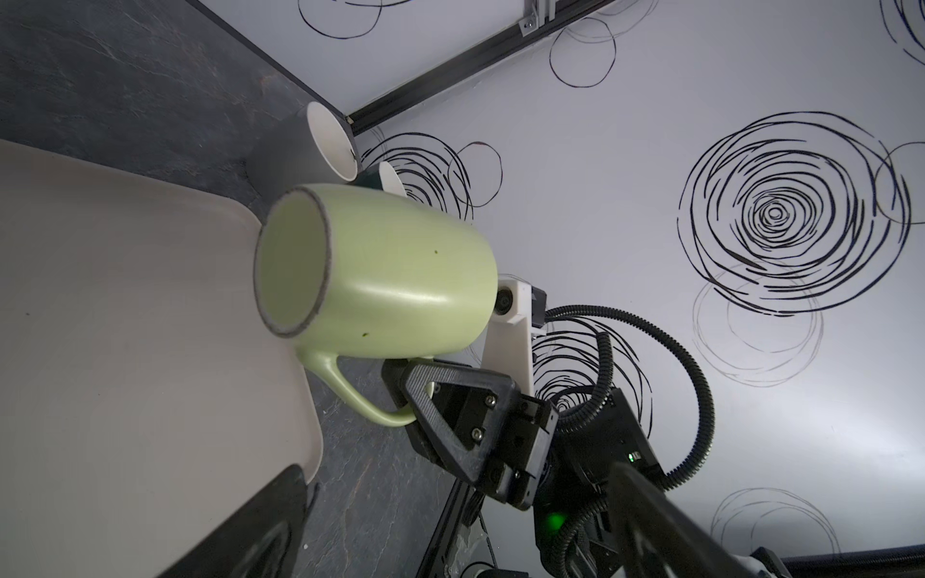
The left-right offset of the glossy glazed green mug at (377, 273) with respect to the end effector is 1.2 inches left.
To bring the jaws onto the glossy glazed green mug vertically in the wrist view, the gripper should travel 1.5 inches up.
